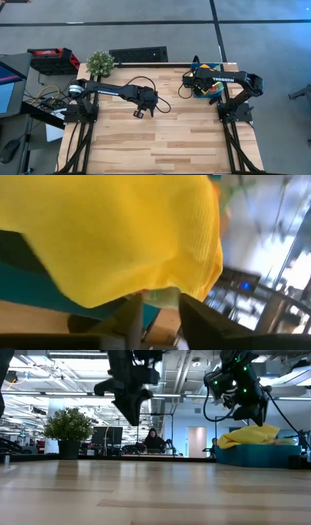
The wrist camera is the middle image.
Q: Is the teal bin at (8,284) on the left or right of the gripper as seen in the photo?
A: Left
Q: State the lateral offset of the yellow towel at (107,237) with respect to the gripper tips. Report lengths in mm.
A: Left by 35 millimetres
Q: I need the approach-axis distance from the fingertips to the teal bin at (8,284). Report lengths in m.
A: 0.020 metres
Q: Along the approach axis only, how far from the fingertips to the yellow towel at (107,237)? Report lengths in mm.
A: 17 millimetres
